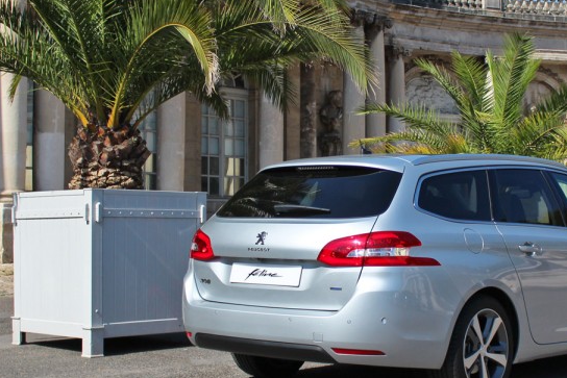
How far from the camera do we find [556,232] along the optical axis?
24.8ft

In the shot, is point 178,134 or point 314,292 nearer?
point 314,292

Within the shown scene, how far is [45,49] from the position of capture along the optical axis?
1112 cm

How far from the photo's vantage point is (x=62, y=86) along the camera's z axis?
11.3 m

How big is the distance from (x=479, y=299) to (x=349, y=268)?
1024 mm

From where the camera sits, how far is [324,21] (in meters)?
11.1

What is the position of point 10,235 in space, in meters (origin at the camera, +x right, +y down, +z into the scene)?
(-5.04, 0.87, 19.37)

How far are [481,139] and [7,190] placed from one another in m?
9.05

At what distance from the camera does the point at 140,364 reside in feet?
28.0

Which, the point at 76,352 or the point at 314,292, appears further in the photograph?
the point at 76,352

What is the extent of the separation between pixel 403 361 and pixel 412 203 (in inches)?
40.3

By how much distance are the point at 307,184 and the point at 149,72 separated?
4.55m

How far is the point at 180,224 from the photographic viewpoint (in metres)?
9.84

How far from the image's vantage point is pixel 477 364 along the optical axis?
670cm

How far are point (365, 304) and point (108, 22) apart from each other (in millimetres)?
5775

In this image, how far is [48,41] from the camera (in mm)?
11368

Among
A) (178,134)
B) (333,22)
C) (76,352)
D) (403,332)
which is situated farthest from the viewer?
(178,134)

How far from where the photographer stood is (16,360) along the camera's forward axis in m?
8.73

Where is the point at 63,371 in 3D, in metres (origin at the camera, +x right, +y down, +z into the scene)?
(-1.73, 1.43, 8.18)

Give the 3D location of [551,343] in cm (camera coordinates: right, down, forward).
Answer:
(196, 113, 734)

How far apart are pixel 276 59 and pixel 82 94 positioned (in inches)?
91.5

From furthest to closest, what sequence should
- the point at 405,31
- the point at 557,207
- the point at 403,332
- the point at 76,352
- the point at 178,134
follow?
the point at 405,31 → the point at 178,134 → the point at 76,352 → the point at 557,207 → the point at 403,332

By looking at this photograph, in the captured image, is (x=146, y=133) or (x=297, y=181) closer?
(x=297, y=181)
